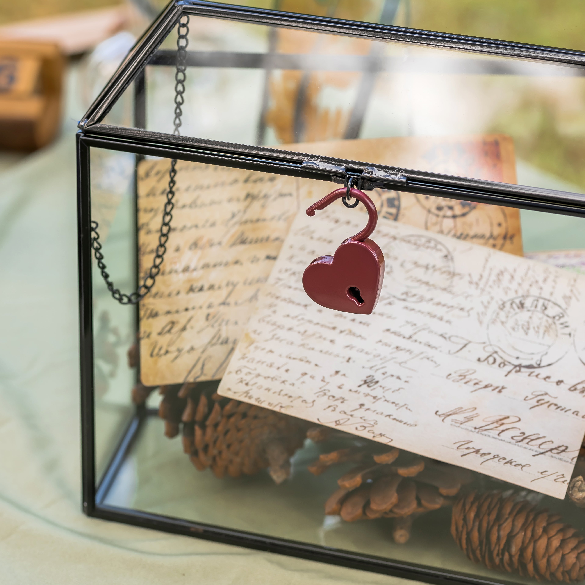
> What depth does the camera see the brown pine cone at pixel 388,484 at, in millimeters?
369 mm
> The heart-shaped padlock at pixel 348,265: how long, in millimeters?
42 mm
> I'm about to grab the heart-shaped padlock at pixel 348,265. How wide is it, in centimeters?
2.4 cm
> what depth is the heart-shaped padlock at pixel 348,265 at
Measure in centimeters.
32.1 cm
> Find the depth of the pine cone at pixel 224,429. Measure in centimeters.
38.3 cm
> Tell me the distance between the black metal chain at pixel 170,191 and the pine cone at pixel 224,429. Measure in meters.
0.098 m
